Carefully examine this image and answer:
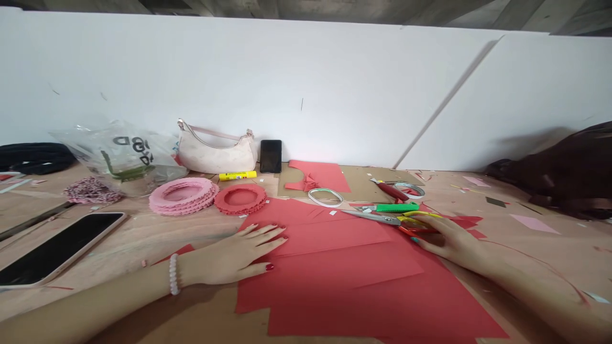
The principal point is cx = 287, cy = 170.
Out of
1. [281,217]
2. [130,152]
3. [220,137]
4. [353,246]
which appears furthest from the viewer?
[220,137]

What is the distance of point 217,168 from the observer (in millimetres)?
489

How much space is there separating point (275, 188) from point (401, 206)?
13.61 inches

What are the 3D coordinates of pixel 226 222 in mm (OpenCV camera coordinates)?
(-134, 152, 328)

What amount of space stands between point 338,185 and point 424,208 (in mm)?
237

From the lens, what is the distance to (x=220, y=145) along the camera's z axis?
55.2 centimetres

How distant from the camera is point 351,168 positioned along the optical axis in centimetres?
59.3

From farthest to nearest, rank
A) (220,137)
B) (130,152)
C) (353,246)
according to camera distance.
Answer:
(220,137), (130,152), (353,246)

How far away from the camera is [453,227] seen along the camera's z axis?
278 millimetres

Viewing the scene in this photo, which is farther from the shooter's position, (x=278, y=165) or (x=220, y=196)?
(x=278, y=165)

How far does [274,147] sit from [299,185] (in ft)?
0.67

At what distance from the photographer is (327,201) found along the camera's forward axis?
40.6 centimetres

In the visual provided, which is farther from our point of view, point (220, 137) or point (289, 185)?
point (220, 137)

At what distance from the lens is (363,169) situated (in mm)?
589

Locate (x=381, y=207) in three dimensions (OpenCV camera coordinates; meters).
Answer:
(0.246, 0.129, 0.392)

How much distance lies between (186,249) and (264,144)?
43.1cm

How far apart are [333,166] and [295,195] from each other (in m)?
0.25

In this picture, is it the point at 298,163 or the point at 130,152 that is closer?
the point at 130,152

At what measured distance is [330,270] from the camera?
0.799ft

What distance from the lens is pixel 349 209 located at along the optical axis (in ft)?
1.26

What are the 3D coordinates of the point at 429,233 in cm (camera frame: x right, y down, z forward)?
(30.2, 17.8, 32.0)

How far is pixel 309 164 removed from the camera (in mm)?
591

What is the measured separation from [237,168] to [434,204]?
1.980 ft
